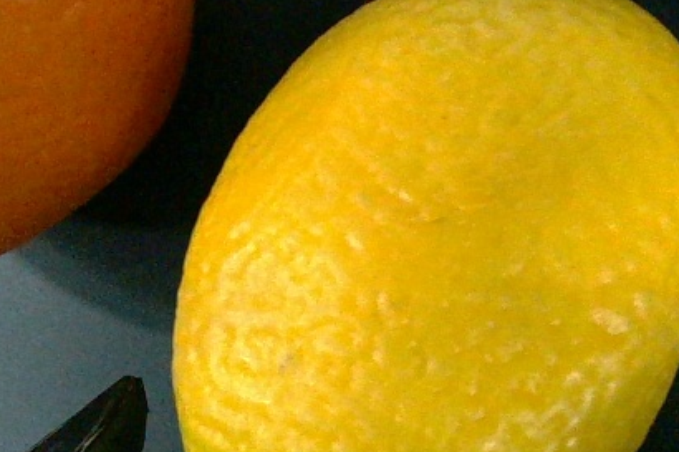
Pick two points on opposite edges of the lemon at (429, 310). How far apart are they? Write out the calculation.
Real size ≈ 5.6 cm
Endpoints: (209, 200), (652, 421)
Apparent size = √((652 − 209)² + (421 − 200)²) = 495 px
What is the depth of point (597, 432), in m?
0.066
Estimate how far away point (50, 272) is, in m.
0.137
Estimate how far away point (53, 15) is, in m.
0.081
